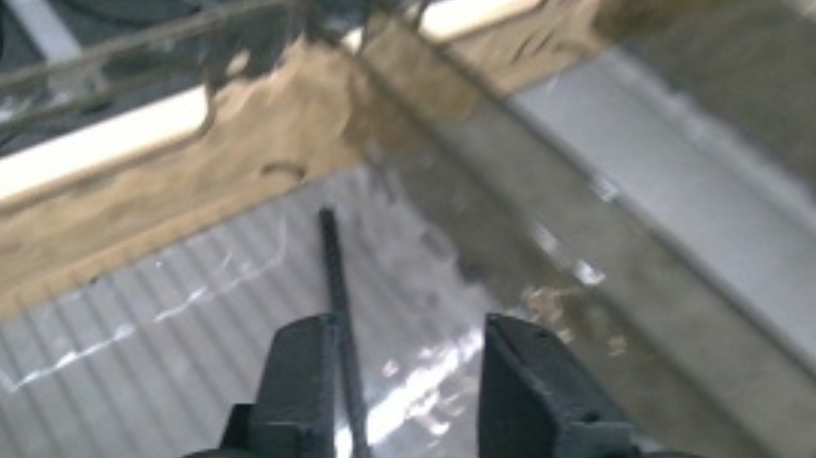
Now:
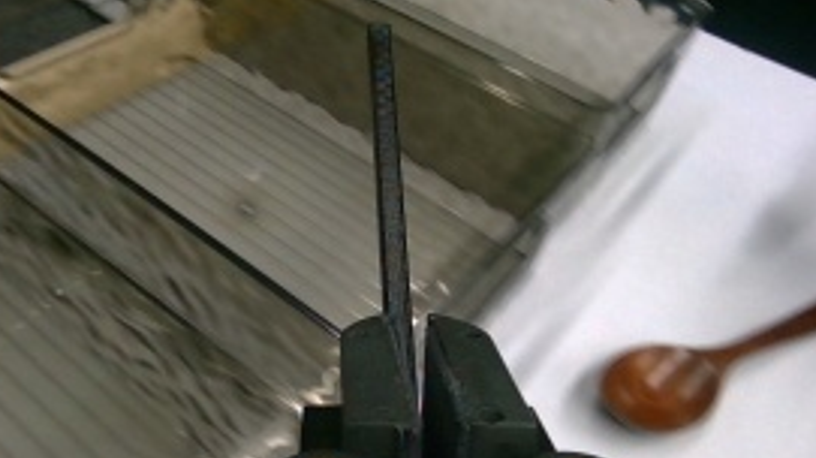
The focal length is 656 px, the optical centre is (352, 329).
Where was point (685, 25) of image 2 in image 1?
out of view
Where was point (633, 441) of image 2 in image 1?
out of view
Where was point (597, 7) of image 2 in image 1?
out of view
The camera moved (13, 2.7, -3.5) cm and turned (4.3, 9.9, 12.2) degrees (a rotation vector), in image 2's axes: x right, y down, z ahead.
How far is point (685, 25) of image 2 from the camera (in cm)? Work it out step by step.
In image 1: out of view, so can't triangulate
Estimated depth ≈ 36.6 cm
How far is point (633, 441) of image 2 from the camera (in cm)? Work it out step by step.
In image 1: out of view, so can't triangulate
Estimated depth ≈ 27.5 cm
